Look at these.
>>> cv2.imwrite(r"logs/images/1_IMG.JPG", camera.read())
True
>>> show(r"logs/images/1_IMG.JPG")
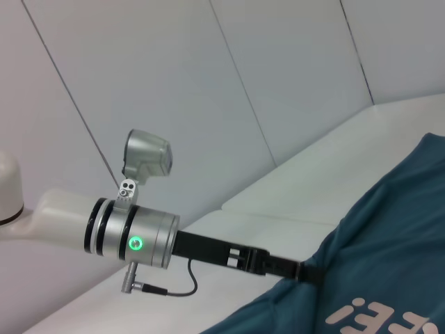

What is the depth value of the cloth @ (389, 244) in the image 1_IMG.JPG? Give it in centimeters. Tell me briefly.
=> That's 54.3 cm.
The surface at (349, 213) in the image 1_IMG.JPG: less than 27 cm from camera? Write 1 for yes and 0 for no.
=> 0
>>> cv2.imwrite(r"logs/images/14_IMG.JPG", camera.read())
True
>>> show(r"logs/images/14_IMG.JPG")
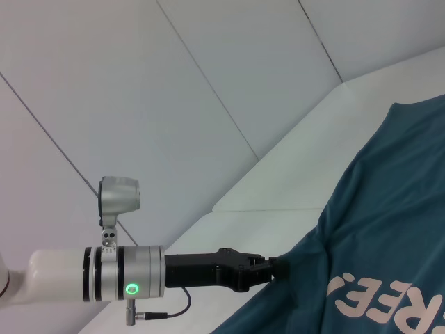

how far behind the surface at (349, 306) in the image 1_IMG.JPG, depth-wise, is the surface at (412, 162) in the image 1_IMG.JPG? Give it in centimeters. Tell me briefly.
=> Just about 28.1 cm.
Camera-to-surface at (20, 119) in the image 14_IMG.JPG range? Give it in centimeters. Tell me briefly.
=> Its depth is about 83.0 cm.
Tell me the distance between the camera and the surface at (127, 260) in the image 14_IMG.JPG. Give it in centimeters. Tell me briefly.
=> Around 48.5 cm.
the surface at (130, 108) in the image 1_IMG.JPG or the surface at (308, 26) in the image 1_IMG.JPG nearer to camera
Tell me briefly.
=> The surface at (130, 108) in the image 1_IMG.JPG, I think.
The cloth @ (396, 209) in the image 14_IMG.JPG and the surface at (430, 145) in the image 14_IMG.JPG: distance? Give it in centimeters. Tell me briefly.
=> ~15.2 cm
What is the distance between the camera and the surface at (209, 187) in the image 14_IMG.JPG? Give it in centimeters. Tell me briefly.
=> I'd say 103.5 cm.
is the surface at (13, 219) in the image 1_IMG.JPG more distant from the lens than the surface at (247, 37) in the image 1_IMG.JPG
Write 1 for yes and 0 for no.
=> 0
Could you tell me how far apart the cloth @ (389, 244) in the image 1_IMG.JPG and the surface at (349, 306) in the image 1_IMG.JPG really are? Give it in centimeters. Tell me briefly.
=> It comes to 12.3 cm.
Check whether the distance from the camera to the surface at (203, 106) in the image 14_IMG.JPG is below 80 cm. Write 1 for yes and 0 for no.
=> 0
